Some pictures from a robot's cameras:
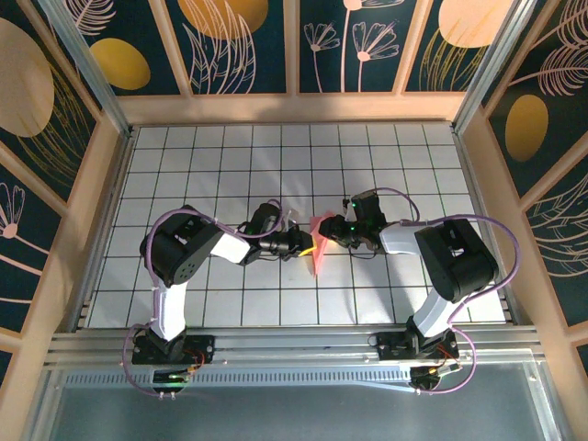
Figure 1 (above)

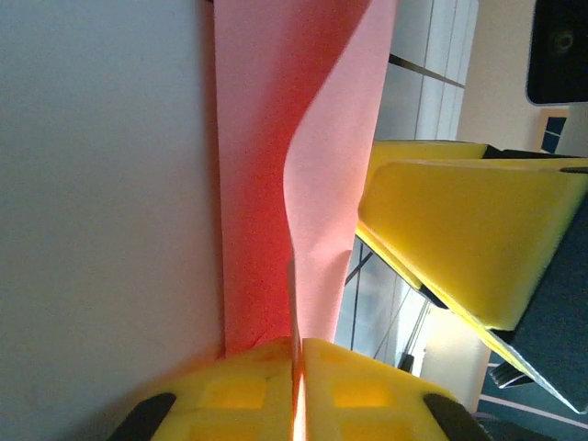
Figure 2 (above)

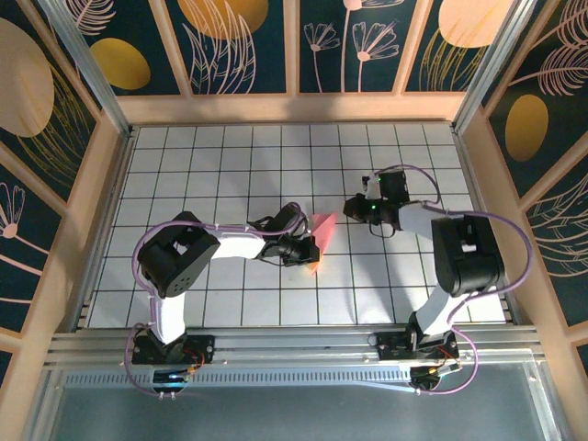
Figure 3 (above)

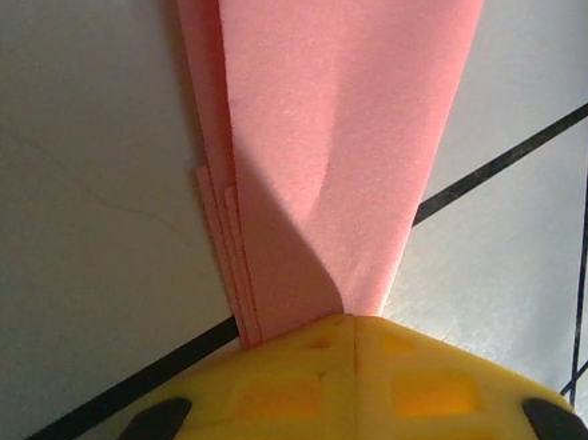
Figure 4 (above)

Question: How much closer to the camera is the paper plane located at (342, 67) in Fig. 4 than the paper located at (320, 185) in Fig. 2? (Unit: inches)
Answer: 0.9 inches

